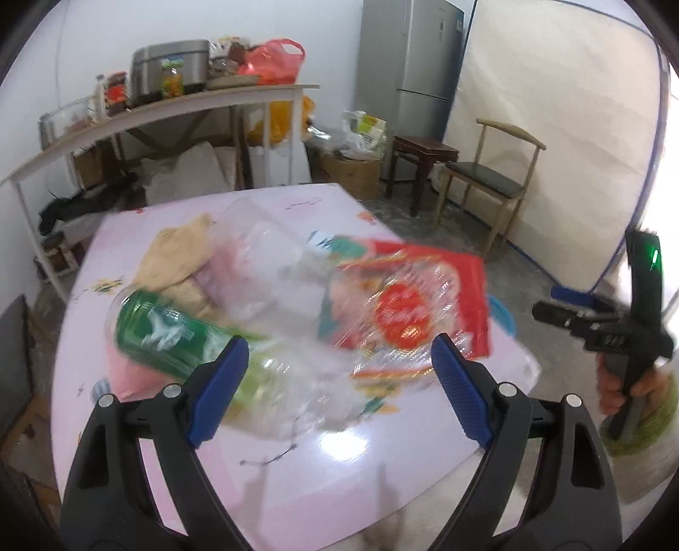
Depth comparison of the red plastic package seen at (x=412, y=304) and the tan paper bag seen at (x=178, y=254): the farther is the red plastic package.
The distance from the camera to the long shelf table seen at (x=169, y=106) is 0.506 m.
The wooden chair seen at (x=487, y=182) appears at a camera distance of 1.083 m.
The dark stool seen at (x=420, y=157) has a depth from the camera of 1.357 m.
The distance of the surface at (x=321, y=434) from the wooden chair seen at (x=487, y=182) is about 1.280 m.
